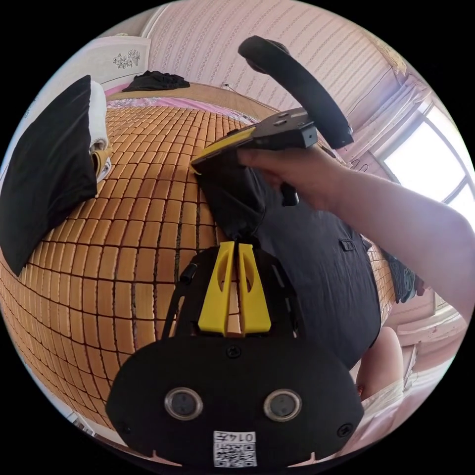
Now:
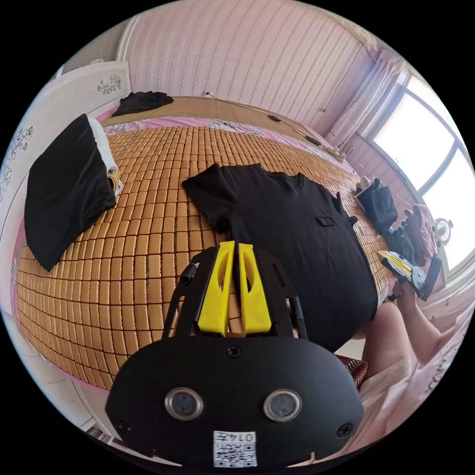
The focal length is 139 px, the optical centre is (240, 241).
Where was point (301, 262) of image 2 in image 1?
[326, 295]
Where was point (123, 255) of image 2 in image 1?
[100, 275]
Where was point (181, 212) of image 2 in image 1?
[188, 216]
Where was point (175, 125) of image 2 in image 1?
[190, 108]
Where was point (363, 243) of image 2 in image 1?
[375, 269]
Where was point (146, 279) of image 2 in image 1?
[133, 318]
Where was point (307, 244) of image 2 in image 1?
[332, 272]
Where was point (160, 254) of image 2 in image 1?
[153, 281]
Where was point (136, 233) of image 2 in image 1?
[119, 242]
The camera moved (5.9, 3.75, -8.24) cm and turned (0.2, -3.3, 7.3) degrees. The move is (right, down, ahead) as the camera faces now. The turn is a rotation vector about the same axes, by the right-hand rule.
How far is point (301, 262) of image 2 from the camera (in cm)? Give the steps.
In image 1: (326, 295)
Lens distortion: too large to triangulate
Depth by eye ≈ 31.6 cm
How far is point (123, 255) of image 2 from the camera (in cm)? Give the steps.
In image 1: (100, 275)
Lens distortion: too large to triangulate
Depth by eye ≈ 20.7 cm
